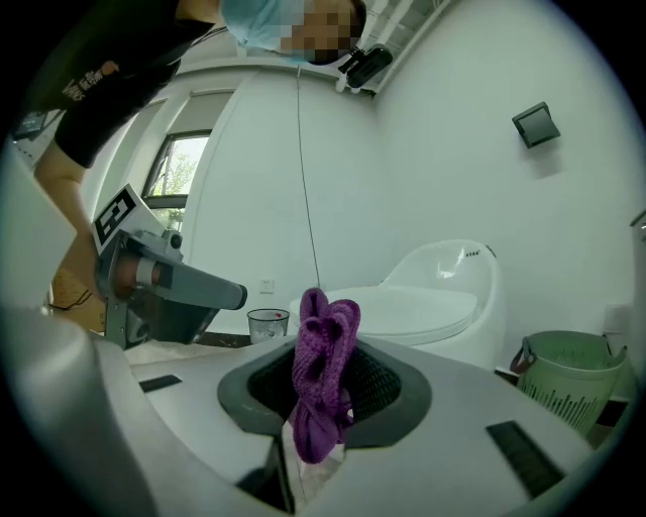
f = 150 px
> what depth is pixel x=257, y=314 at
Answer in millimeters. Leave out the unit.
837
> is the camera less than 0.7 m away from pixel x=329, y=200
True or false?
False.
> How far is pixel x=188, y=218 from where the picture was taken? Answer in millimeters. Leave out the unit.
811
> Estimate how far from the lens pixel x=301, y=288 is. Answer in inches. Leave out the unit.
38.3
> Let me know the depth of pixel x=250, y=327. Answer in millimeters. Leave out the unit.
726
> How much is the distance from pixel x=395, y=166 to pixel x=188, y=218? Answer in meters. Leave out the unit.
1.662
